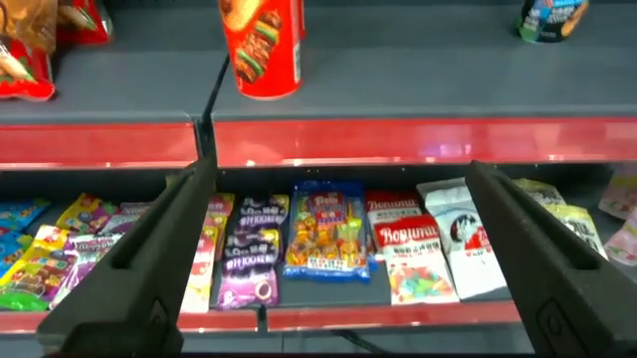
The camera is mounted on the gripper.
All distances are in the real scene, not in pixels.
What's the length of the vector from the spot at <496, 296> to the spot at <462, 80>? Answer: 0.454 metres.
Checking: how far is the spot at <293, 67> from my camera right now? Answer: 0.296 metres.
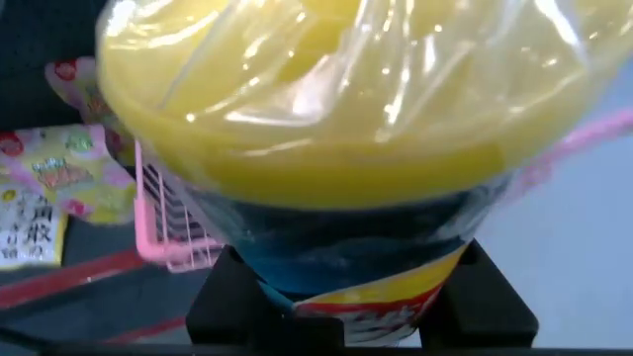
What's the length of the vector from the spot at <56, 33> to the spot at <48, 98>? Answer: 0.149 metres.
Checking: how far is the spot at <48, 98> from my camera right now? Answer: 0.598 metres.
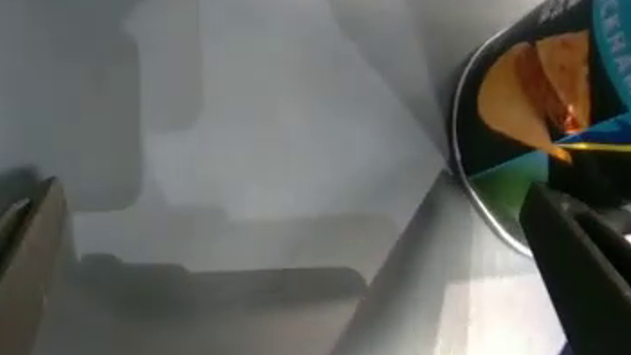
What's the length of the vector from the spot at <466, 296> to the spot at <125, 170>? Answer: 0.089 metres.
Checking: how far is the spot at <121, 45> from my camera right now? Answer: 0.142 metres.
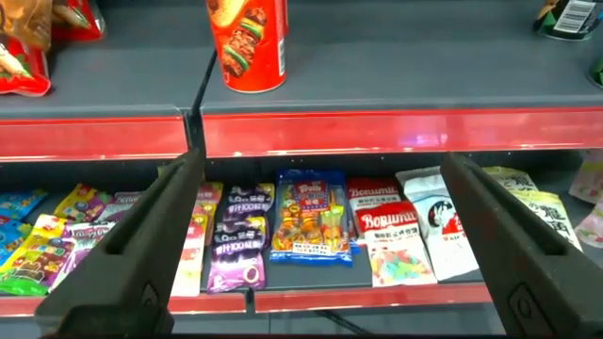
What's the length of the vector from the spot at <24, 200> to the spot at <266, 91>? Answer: 0.775 metres.
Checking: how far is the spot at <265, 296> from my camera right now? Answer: 0.579 metres.
